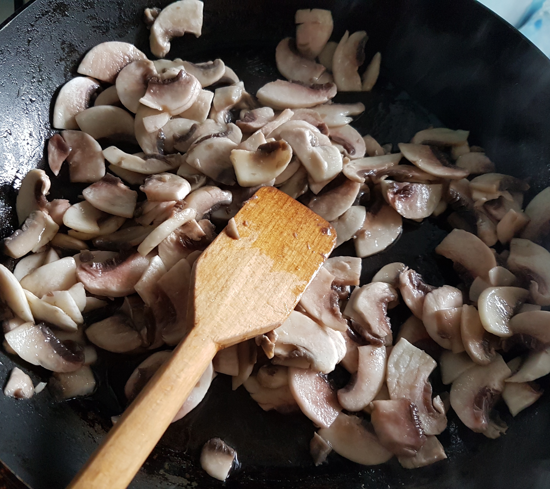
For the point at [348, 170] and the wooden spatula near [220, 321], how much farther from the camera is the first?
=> 7.9cm
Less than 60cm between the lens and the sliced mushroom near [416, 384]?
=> Yes
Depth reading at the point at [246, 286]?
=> 32.4cm
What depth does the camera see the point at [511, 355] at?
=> 35.9cm
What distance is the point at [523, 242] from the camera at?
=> 37.7cm
